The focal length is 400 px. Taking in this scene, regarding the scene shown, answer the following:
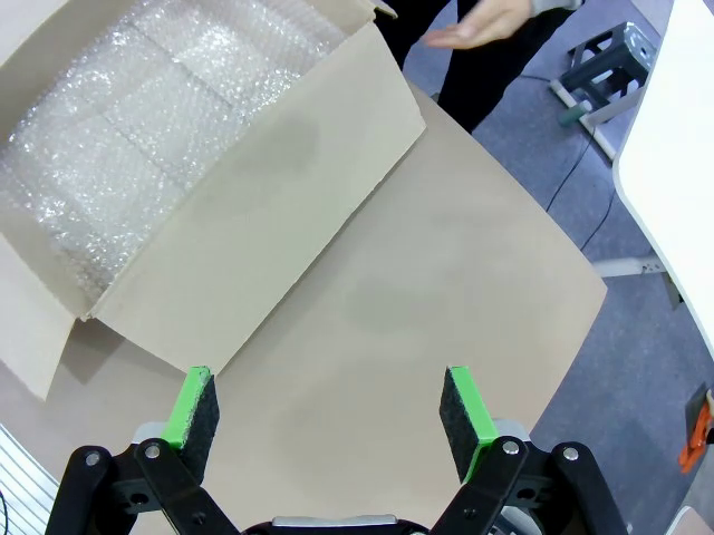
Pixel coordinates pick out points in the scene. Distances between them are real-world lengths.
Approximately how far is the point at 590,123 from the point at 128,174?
1.924 meters

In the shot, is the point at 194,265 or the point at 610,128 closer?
the point at 194,265

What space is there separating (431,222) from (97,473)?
0.392 m

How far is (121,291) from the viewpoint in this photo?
0.864 ft

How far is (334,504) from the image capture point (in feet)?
1.241

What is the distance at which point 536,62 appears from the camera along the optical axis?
1610mm

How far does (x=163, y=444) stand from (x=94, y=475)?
0.79 inches

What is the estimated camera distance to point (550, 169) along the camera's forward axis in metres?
1.559

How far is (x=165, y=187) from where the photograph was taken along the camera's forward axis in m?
0.349

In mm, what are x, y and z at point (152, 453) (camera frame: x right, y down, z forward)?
(-50, 43, 83)

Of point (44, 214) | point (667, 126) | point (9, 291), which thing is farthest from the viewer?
point (667, 126)

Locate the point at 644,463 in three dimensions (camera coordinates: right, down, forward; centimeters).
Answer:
(155.2, 101.6, 161.4)

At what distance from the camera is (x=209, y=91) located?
363 millimetres

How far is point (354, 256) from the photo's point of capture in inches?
15.77

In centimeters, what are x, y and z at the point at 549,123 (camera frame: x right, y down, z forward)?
(86.3, -68.6, 158.5)

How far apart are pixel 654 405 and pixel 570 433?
66.9 centimetres

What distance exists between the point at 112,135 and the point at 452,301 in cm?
39.9

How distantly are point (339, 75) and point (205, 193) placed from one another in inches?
6.16

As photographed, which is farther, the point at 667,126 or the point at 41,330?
the point at 667,126

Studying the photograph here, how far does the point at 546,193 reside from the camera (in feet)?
5.048

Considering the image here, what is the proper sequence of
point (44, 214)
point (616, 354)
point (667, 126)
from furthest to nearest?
point (616, 354) → point (667, 126) → point (44, 214)

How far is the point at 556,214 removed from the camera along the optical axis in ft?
5.064

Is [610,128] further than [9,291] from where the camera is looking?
Yes
